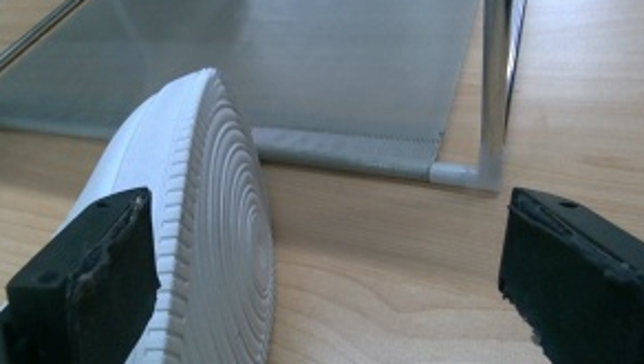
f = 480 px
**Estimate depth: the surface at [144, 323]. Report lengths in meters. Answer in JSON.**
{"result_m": 0.086}

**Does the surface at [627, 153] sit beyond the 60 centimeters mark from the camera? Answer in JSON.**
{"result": false}

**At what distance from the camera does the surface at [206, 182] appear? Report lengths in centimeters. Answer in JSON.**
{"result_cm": 16.2}

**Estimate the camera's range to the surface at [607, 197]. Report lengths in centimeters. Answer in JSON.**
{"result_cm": 24.1}

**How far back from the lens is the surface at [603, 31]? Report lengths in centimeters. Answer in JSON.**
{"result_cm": 32.5}

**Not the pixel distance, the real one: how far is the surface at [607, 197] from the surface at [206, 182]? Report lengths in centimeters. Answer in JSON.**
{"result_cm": 19.3}

